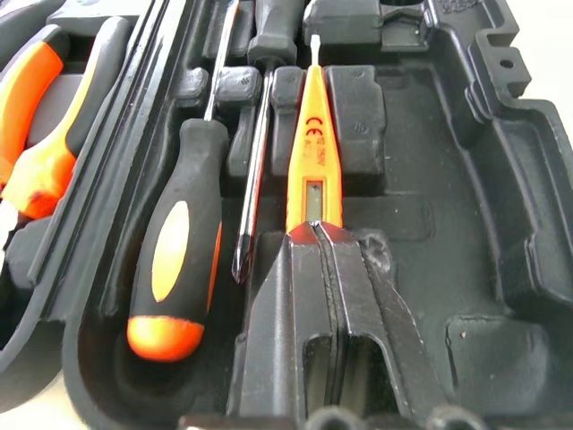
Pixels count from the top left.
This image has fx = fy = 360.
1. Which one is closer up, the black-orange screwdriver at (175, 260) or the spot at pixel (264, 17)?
The black-orange screwdriver at (175, 260).
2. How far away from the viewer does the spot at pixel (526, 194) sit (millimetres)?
107 mm.
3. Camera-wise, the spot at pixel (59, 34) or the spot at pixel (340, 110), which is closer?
The spot at pixel (340, 110).
